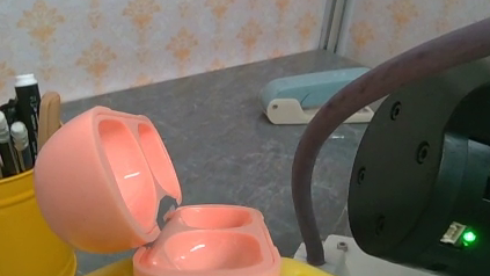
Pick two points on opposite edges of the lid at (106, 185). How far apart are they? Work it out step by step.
Actual size: about 2.0 cm
Edges: (75, 117), (134, 247)
Size in the image = sqrt((134 - 75)^2 + (247 - 117)^2) = 143 px
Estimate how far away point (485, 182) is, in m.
0.116
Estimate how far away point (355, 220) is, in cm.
15.8
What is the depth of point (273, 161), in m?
0.502
